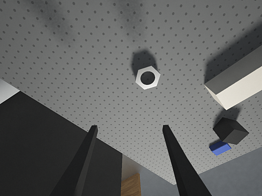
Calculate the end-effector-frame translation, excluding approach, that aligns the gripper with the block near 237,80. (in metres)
0.142 m to the right, 0.039 m up

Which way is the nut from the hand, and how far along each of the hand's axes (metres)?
0.028 m to the right, 0.026 m up, 0.069 m forward

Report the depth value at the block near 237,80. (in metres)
0.171 m

